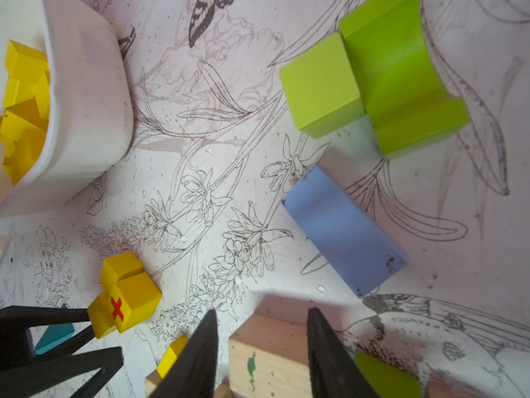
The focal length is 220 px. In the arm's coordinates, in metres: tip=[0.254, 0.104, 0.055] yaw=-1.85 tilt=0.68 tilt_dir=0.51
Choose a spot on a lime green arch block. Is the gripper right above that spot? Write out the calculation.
Lime green arch block: pixel (416, 113)
Going straight down, the gripper lands at: (302, 283)
Error right in the picture ≈ 0.054 m
Error up in the picture ≈ 0.079 m
Picture right, in the arm's axes = (cos(yaw), sin(yaw)) = (cos(-1.85), sin(-1.85)) = (-0.276, -0.961)
Picture up, in the arm's axes = (-sin(yaw), cos(yaw)) = (0.961, -0.276)
Move = error right × picture right + error up × picture up = 0.054 × (-0.276, -0.961) + 0.079 × (0.961, -0.276) = (0.061, -0.074) m
New position = tip + move = (0.254, 0.104) + (0.061, -0.074) = (0.315, 0.030) m
Length of the move = √(0.061² + (-0.074)²) = 0.096 m
Lined up (within 0.02 m)? 0.096 ≥ 0.02, so no
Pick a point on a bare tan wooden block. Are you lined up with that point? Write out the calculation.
Bare tan wooden block: pixel (268, 343)
Going straight down, the gripper lands at: (302, 283)
Error right in the picture ≈ -0.011 m
Error up in the picture ≈ -0.026 m
Picture right, in the arm's axes = (cos(yaw), sin(yaw)) = (cos(-1.85), sin(-1.85)) = (-0.276, -0.961)
Picture up, in the arm's axes = (-sin(yaw), cos(yaw)) = (0.961, -0.276)
Move = error right × picture right + error up × picture up = -0.011 × (-0.276, -0.961) + (-0.026) × (0.961, -0.276) = (-0.022, 0.018) m
New position = tip + move = (0.254, 0.104) + (-0.022, 0.018) = (0.232, 0.122) m
Length of the move = √((-0.022)² + 0.018²) = 0.028 m
Lined up (within 0.02 m)? 0.028 ≥ 0.02, so no
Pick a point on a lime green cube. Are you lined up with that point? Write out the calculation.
Lime green cube: pixel (321, 90)
Going straight down, the gripper lands at: (302, 283)
Error right in the picture ≈ 0.020 m
Error up in the picture ≈ 0.093 m
Picture right, in the arm's axes = (cos(yaw), sin(yaw)) = (cos(-1.85), sin(-1.85)) = (-0.276, -0.961)
Picture up, in the arm's axes = (-sin(yaw), cos(yaw)) = (0.961, -0.276)
Move = error right × picture right + error up × picture up = 0.020 × (-0.276, -0.961) + 0.093 × (0.961, -0.276) = (0.084, -0.045) m
New position = tip + move = (0.254, 0.104) + (0.084, -0.045) = (0.338, 0.059) m
Length of the move = √(0.084² + (-0.045)²) = 0.095 m
Lined up (within 0.02 m)? 0.095 ≥ 0.02, so no
